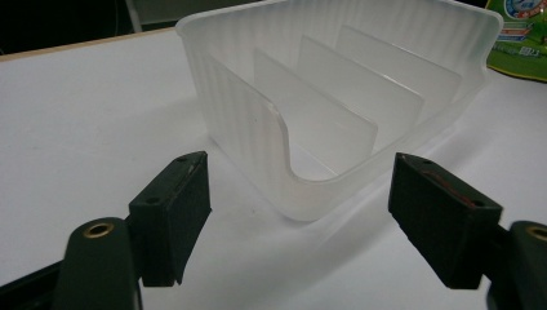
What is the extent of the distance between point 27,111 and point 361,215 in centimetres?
30.4

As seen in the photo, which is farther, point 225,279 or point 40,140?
point 40,140

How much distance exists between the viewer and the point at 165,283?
0.232ft

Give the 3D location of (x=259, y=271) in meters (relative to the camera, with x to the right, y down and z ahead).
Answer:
(-0.008, 0.068, 0.163)

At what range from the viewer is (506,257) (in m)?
0.06

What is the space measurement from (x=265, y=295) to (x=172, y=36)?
363mm

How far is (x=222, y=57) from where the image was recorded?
218 mm

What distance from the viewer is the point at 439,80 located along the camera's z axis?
0.23 metres

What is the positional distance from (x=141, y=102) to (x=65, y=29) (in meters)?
1.37

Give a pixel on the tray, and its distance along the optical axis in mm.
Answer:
(247, 116), 155 mm

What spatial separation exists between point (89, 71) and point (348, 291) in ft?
1.10

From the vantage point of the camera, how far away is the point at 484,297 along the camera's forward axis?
0.16 metres

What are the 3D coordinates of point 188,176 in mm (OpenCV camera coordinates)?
(-25, 6, 81)

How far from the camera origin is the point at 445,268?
0.07 meters

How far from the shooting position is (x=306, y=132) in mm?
224

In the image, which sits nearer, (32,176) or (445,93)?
(32,176)

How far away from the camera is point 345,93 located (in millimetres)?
238

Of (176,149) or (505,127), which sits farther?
(505,127)
